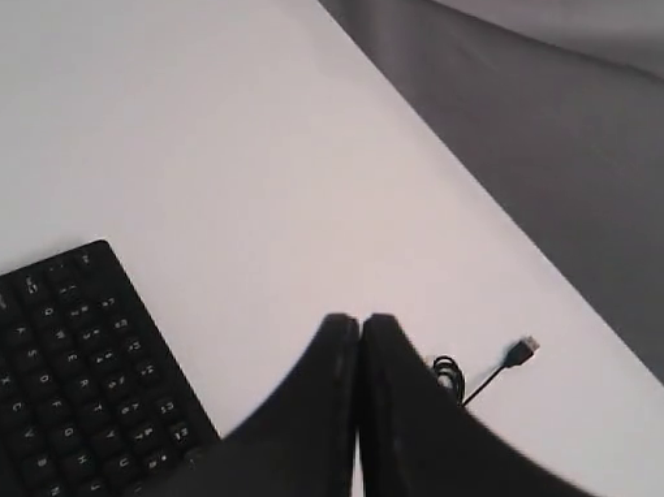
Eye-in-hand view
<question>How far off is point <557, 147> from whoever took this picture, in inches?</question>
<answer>40.4 inches</answer>
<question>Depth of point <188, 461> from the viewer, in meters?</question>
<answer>0.406 meters</answer>
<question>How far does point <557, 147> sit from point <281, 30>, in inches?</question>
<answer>21.0 inches</answer>
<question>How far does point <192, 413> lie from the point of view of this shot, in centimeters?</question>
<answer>42.5 centimeters</answer>
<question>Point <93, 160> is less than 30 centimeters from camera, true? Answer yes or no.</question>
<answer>No</answer>
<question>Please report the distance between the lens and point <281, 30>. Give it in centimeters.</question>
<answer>70.9 centimeters</answer>
